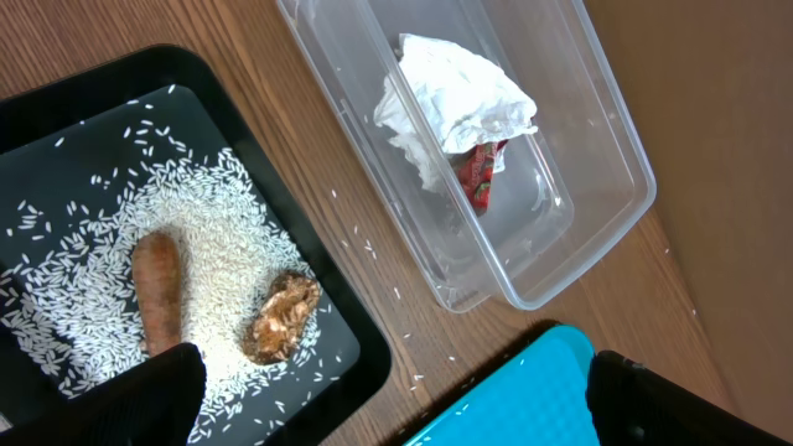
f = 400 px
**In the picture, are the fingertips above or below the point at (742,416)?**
Above.

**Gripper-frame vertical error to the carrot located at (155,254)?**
Down: 5.3cm.

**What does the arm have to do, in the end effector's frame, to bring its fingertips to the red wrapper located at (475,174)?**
Right: 6.6cm, down: 4.1cm, forward: 25.7cm.

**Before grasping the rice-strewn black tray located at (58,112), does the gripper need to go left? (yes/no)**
Yes.

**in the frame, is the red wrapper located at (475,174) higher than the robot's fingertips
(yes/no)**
Yes.

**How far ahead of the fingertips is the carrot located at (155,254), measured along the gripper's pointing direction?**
14.1cm.

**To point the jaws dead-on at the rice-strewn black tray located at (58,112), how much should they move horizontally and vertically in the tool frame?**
Left: 20.2cm, up: 2.7cm.

